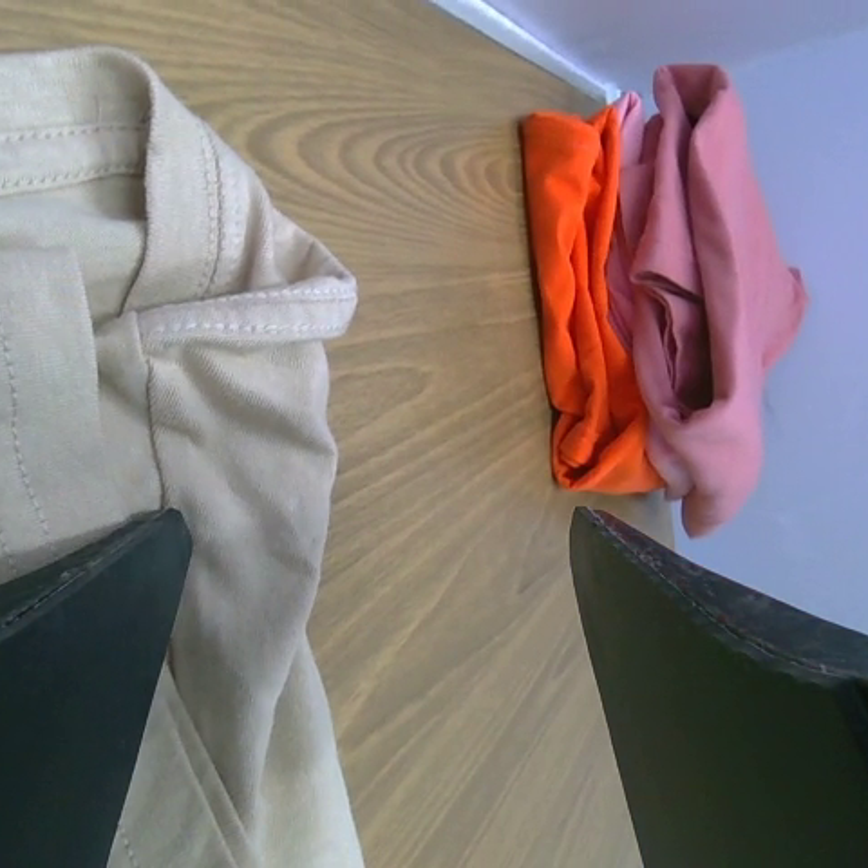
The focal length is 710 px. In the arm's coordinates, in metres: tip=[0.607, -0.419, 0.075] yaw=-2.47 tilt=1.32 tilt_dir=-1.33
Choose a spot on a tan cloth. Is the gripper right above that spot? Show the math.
Tan cloth: pixel (76, 311)
Going straight down, the gripper lands at: (305, 525)
Error right in the picture: about -0.050 m
Error up in the picture: about 0.038 m
Picture right, in the arm's axes = (cos(yaw), sin(yaw)) = (cos(-2.47), sin(-2.47)) = (-0.783, -0.622)
Picture up, in the arm's axes = (-sin(yaw), cos(yaw)) = (0.622, -0.783)
Move = error right * picture right + error up * picture up = -0.050 * (-0.783, -0.622) + 0.038 * (0.622, -0.783) = (0.063, 0.001) m
Target = tip + move = (0.607, -0.419) + (0.063, 0.001) = (0.670, -0.418) m
Length of the move = sqrt(0.063^2 + 0.001^2) = 0.063 m
Lined up (within 0.02 m)? 0.063 >= 0.02, so no
